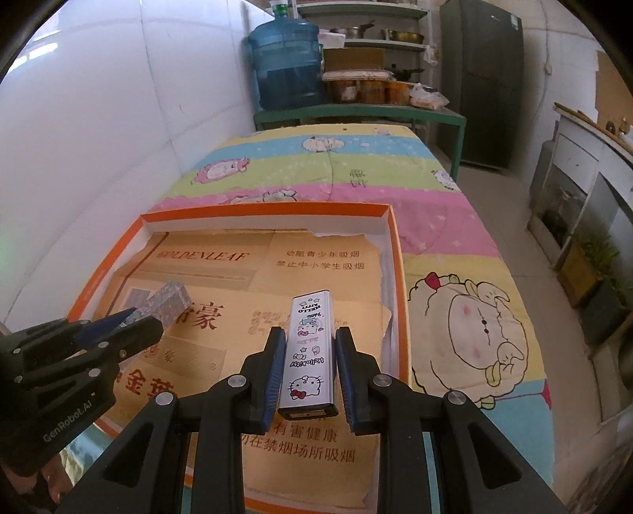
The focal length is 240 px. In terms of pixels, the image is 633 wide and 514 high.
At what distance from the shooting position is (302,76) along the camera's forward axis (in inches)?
27.31

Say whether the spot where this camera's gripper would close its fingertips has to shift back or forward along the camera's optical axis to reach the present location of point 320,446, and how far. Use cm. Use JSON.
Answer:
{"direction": "back", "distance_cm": 1.9}

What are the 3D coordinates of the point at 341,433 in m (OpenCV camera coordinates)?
(0.017, 0.092, 0.114)

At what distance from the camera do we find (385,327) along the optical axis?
0.15 meters

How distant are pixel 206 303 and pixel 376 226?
0.524ft

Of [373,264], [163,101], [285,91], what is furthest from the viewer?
[285,91]

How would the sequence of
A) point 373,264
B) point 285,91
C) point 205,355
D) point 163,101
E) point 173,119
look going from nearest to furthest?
1. point 205,355
2. point 373,264
3. point 163,101
4. point 173,119
5. point 285,91

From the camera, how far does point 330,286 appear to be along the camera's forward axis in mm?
184

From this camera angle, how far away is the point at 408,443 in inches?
1.81

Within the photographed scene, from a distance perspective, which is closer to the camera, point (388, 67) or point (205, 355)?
point (205, 355)

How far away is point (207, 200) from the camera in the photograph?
317 mm

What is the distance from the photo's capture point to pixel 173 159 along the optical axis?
1.332 feet

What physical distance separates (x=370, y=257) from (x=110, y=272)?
0.922ft

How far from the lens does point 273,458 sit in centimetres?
10.6

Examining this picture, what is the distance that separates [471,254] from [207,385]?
249mm

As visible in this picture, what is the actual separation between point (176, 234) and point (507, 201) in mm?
1776

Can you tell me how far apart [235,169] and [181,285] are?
0.971ft

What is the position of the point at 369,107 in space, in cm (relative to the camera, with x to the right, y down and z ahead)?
(20.3, -57.7, 70.5)

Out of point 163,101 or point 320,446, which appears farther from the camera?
point 163,101

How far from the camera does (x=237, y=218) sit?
23.9 cm

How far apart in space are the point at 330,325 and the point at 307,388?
3.8 cm

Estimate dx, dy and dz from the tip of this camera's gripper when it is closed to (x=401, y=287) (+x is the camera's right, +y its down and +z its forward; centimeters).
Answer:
(5.4, -2.6, 1.4)

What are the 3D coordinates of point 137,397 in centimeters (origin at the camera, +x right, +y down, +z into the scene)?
(-13.1, 9.5, 13.0)

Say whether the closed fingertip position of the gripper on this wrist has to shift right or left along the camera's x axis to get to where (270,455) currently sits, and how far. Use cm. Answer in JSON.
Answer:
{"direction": "left", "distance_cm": 2.5}

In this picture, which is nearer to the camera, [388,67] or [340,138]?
[340,138]

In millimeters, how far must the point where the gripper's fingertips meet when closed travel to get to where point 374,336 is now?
46

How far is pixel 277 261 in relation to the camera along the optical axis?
0.689 feet
